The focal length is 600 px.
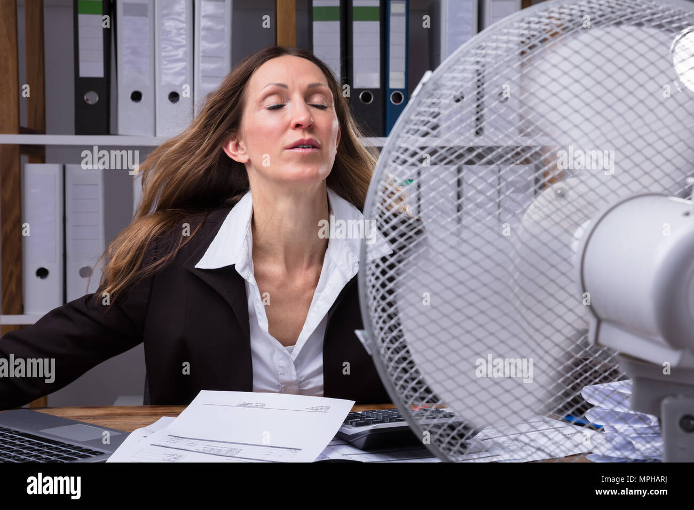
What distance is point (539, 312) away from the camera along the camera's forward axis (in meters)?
0.54

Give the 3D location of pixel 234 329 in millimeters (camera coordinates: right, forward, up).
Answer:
(-215, 1146, -143)

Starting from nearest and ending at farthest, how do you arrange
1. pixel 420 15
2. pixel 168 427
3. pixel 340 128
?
pixel 168 427, pixel 340 128, pixel 420 15

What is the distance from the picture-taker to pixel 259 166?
1.17m

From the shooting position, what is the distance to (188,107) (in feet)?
5.38

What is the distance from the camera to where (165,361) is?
118 cm

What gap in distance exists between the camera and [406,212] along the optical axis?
60 centimetres

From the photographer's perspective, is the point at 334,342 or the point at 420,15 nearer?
the point at 334,342

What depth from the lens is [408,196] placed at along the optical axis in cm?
59

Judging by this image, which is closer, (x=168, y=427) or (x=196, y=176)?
(x=168, y=427)

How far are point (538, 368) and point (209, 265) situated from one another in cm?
78

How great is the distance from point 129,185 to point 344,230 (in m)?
1.06

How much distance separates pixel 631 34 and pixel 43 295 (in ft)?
5.16

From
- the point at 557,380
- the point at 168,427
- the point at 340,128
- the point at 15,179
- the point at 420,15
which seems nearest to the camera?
the point at 557,380

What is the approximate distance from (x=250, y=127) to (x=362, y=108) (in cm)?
56

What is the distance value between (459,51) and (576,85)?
0.37 feet

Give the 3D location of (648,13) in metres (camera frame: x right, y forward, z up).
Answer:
(0.28, 0.55, 0.22)

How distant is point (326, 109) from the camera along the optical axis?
1132 millimetres

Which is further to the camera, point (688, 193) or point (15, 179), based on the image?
point (15, 179)

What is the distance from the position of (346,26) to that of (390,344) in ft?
4.34

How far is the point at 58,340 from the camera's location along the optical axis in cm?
108

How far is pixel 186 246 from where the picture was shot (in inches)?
49.6

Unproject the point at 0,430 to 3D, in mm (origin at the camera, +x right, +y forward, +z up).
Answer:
(-436, 755, -221)
